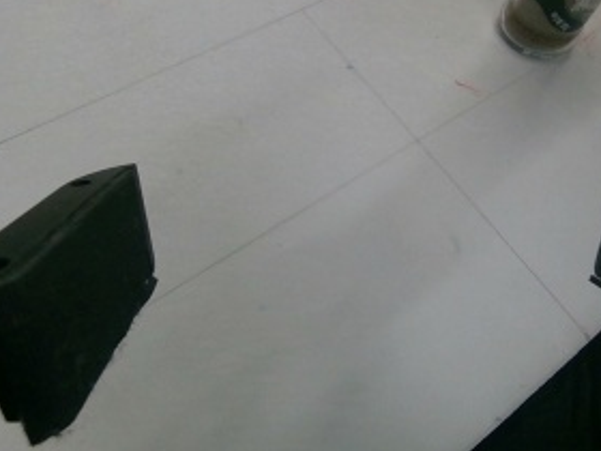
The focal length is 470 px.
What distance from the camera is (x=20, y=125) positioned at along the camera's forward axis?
0.200 m

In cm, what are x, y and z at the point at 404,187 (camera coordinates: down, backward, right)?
(-1.6, -19.2, 4.4)

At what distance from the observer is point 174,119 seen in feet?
0.667

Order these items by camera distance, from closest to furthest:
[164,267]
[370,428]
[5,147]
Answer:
[370,428], [164,267], [5,147]

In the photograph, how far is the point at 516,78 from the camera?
0.218m

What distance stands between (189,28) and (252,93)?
4.8 cm

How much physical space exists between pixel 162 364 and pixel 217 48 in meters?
0.141

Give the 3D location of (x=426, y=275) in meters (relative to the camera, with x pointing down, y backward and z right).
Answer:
(0.019, -0.176, 0.049)

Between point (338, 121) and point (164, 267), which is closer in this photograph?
point (164, 267)

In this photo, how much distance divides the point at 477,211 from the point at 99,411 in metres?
0.156

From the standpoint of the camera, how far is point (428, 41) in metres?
0.225

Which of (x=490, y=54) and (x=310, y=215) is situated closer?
(x=310, y=215)

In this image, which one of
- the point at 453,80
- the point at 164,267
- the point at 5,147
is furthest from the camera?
the point at 453,80

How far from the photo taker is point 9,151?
0.195 metres

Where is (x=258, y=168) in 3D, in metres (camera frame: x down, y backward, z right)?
(-0.023, -0.194, -0.017)

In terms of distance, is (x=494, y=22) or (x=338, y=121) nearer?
(x=338, y=121)

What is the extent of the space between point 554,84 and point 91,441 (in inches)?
9.55

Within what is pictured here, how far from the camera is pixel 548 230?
7.29 inches

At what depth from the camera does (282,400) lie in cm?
15.7

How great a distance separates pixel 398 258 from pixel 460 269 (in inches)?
0.98

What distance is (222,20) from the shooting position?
8.94 inches

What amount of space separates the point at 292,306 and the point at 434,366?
0.181 ft

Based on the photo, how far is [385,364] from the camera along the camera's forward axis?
0.163 meters
